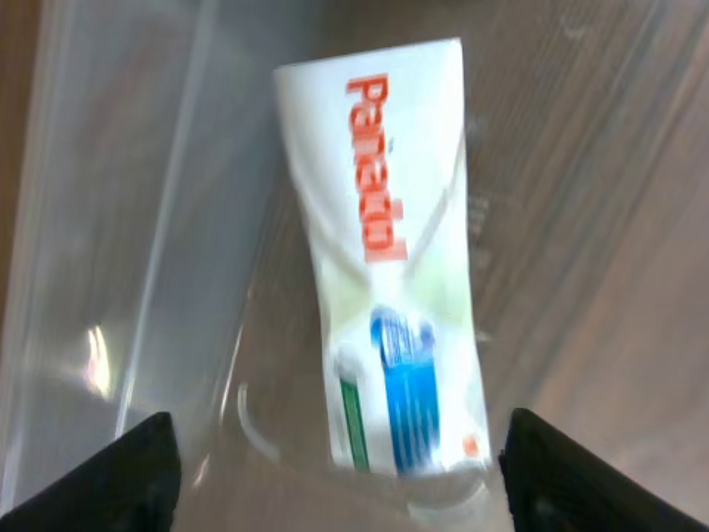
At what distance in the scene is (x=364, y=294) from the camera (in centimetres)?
13.6

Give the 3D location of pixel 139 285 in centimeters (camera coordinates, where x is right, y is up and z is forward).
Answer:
(-8.7, -0.8, 19.2)

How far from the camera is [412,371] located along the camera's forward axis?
0.137 m

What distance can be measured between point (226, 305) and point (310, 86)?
0.303 ft

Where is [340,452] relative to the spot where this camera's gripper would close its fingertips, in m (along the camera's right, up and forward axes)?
(-0.002, -0.024, 0.054)

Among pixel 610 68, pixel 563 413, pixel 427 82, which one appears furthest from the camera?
pixel 563 413

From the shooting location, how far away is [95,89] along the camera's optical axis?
179mm

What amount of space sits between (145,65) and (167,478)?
0.484 ft

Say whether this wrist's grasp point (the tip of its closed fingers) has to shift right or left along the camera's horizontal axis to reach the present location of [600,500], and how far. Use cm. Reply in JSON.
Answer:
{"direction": "right", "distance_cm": 3.5}

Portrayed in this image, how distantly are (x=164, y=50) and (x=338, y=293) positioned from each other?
11.2 centimetres

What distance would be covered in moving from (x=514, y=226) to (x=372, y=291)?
0.057 meters

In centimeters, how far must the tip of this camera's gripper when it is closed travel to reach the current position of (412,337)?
4.7

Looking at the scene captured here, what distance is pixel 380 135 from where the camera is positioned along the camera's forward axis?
128mm

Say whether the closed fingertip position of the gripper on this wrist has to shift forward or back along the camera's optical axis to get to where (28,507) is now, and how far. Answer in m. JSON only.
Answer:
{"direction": "back", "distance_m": 0.035}

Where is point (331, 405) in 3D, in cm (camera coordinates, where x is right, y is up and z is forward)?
(-0.7, -4.3, 14.6)

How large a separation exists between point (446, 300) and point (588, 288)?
0.057 metres

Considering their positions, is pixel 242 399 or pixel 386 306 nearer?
pixel 386 306

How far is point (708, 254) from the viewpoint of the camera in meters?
0.152

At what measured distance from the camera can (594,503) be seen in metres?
0.063

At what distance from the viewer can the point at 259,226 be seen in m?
0.177

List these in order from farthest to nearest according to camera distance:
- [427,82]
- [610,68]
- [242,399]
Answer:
[242,399]
[610,68]
[427,82]

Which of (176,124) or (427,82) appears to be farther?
(176,124)

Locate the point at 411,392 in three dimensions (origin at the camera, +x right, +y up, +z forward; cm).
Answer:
(1.6, -3.6, 13.8)

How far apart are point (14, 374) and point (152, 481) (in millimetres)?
179

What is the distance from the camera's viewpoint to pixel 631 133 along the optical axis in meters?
0.149

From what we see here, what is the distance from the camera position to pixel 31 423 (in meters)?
0.217

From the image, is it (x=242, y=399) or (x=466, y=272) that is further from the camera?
(x=242, y=399)
